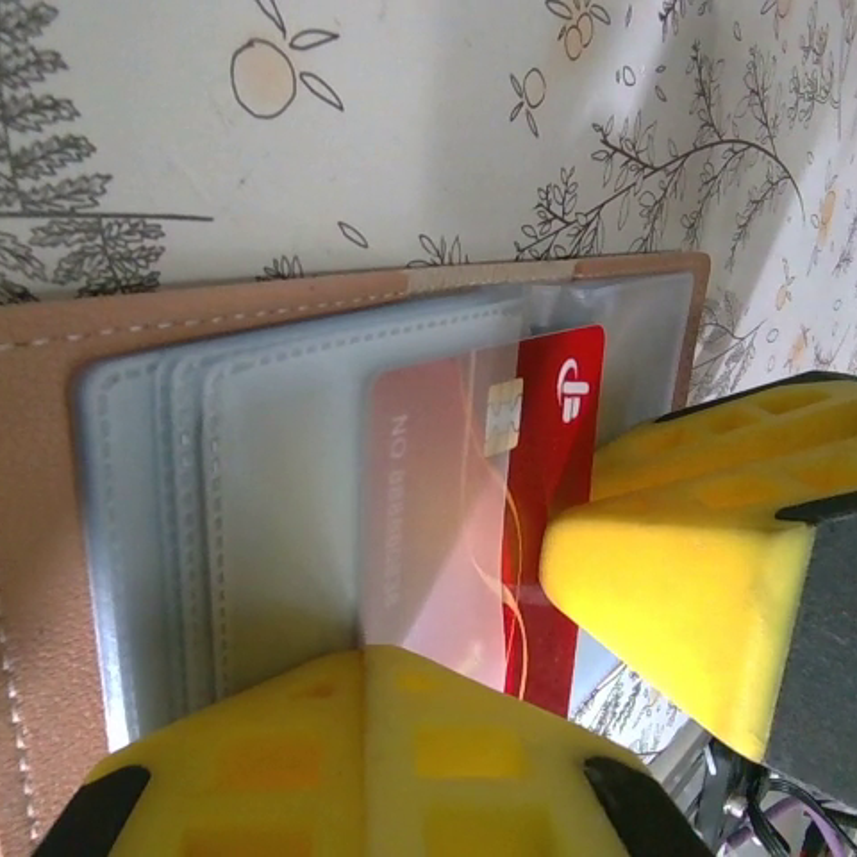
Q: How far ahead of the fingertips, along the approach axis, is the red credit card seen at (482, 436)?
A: 2.6 cm
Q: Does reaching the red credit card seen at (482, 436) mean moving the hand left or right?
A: right
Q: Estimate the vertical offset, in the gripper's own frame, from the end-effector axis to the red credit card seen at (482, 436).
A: up: 2.4 cm
